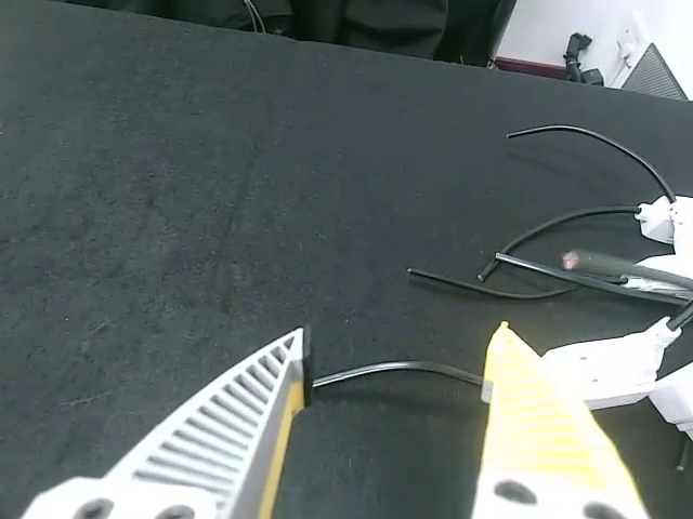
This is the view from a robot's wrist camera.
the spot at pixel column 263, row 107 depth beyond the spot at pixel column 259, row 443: 26.2 cm
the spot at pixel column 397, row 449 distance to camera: 22.7 cm
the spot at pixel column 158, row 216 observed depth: 28.6 cm
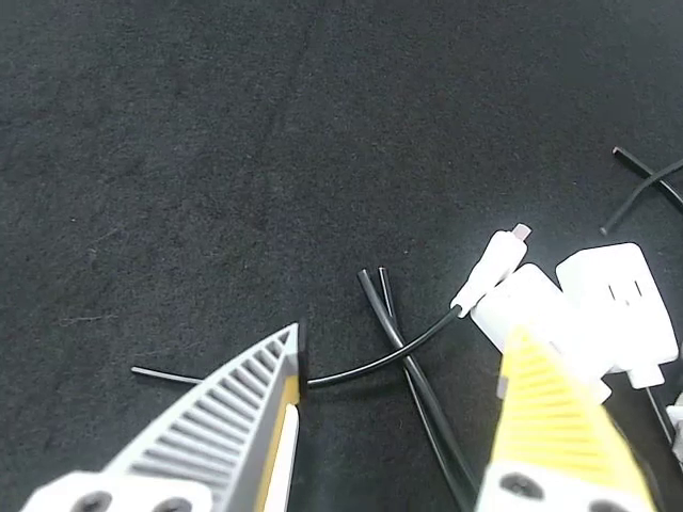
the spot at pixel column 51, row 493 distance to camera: 6.9 cm
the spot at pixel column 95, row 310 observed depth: 18.8 cm
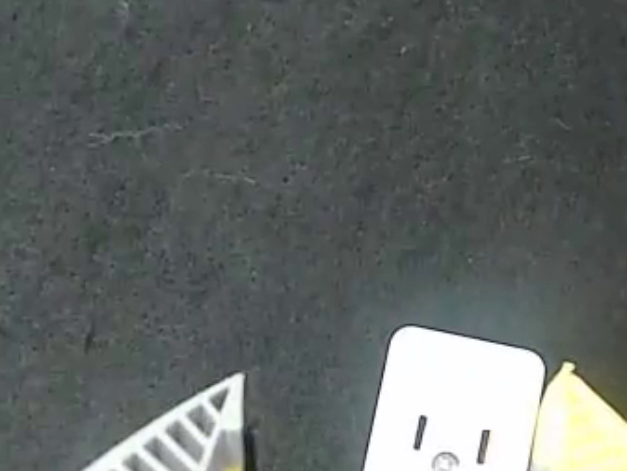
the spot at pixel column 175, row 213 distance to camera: 18.2 cm
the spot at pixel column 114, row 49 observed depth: 18.7 cm
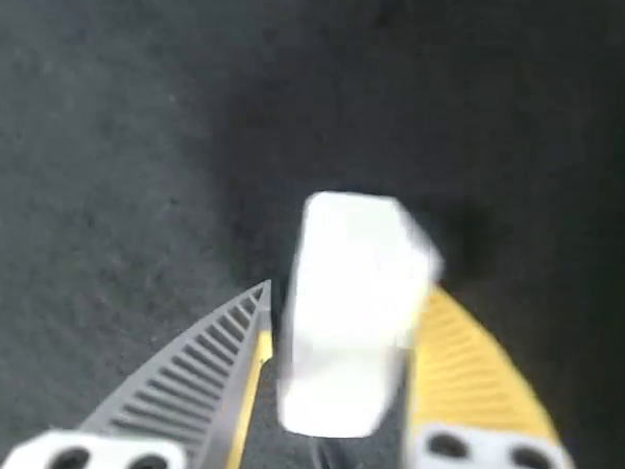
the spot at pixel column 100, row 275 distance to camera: 12.5 cm
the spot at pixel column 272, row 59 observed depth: 10.5 cm
